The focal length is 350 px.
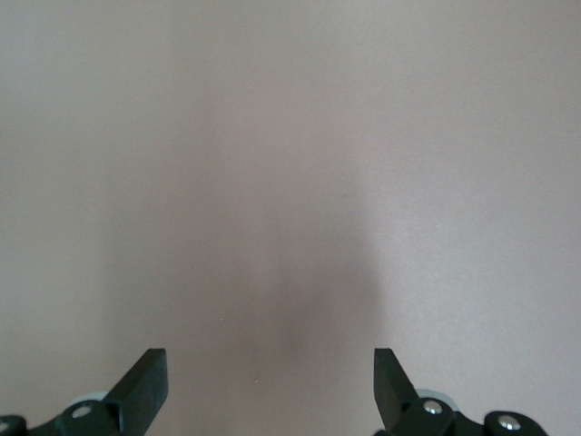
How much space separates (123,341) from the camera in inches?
12.47

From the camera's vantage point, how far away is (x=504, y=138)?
26.9 cm

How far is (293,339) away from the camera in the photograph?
11.24 inches

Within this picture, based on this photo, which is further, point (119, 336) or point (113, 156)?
point (113, 156)

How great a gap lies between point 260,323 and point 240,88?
21.0 centimetres

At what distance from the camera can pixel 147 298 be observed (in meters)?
0.32

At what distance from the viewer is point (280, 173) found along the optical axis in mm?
304

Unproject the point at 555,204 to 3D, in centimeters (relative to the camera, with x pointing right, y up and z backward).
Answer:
(19.2, 1.3, -25.6)

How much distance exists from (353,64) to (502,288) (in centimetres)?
21.5

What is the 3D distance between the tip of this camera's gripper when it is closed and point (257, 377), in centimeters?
14.1

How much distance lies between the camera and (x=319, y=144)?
0.984ft

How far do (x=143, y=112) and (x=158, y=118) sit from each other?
0.02m

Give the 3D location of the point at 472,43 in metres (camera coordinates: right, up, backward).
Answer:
(0.145, 0.145, -0.282)

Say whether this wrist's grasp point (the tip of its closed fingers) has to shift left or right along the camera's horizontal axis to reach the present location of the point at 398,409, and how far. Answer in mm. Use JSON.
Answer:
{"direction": "right", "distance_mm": 45}

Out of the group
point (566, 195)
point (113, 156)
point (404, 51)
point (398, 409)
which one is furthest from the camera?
point (113, 156)

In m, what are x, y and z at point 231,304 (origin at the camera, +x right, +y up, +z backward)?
(-0.053, -0.071, -0.300)

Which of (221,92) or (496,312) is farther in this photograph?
(221,92)

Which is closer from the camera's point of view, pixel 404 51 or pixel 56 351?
pixel 404 51

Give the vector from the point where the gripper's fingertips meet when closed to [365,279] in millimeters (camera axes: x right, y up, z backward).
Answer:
(67, 17, -115)

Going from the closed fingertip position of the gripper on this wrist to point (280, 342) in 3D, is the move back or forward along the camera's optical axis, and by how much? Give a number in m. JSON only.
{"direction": "forward", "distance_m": 0.123}

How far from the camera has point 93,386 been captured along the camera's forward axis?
1.043 ft

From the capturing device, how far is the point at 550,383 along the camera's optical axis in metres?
0.24

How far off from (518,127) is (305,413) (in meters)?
0.28

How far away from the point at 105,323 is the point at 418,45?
369 mm

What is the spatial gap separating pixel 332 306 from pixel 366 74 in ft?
0.64

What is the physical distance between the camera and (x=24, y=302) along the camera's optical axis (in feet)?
1.13

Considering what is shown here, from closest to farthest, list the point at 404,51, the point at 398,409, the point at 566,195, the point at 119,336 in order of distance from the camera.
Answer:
the point at 398,409 < the point at 566,195 < the point at 404,51 < the point at 119,336
